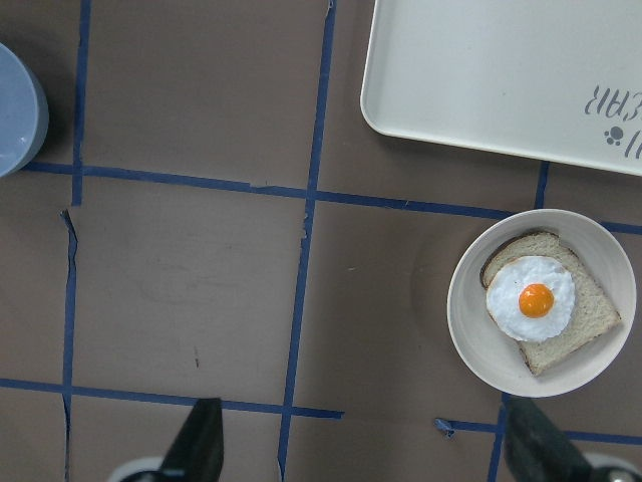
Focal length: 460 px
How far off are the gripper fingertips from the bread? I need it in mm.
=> 425 mm
